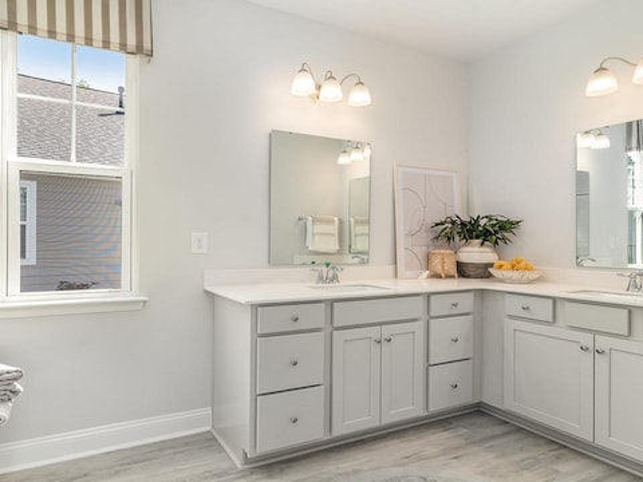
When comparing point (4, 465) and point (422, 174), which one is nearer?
point (4, 465)

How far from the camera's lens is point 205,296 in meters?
2.53

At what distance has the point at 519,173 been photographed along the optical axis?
3404 millimetres

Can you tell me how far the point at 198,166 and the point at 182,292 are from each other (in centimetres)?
74

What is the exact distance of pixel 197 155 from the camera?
249cm

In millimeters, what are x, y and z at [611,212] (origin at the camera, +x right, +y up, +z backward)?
(1768, 178, -2873)

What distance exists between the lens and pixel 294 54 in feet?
9.37

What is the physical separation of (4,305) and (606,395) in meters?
3.00

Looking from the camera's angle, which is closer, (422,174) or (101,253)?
(101,253)

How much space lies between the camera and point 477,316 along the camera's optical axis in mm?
2981

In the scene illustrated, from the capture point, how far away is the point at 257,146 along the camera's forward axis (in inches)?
107

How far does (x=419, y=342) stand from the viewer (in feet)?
8.74

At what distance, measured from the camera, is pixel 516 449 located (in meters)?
2.52

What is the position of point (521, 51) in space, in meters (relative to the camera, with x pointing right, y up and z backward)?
(1.46, 1.40, -3.38)

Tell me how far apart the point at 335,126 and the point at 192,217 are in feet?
3.96

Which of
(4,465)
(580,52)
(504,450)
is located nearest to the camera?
(4,465)

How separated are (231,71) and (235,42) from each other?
189 millimetres

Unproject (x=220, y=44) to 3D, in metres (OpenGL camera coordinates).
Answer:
(-0.61, 1.18, -2.57)

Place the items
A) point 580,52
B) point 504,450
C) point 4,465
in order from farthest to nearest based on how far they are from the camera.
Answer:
1. point 580,52
2. point 504,450
3. point 4,465

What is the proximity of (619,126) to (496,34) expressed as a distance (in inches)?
41.4

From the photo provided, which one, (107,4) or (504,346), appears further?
(504,346)

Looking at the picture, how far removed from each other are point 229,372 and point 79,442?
0.84 meters

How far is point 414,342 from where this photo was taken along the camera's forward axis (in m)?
2.64
